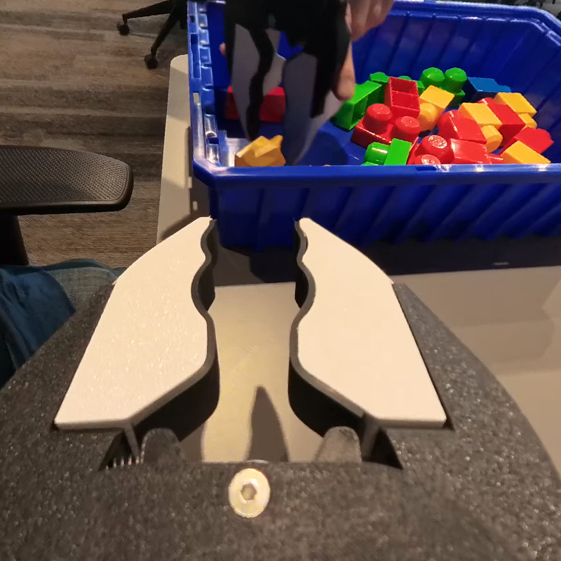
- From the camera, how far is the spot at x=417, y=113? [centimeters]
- The camera is 36.5 cm from the spot at x=417, y=113.
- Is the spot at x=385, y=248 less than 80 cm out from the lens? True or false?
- true
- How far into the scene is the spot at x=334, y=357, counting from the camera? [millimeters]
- 77 mm.
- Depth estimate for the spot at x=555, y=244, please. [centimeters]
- 36.1 cm from the camera.
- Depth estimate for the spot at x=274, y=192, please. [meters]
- Around 0.239 m.
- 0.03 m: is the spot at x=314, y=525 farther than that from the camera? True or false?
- true
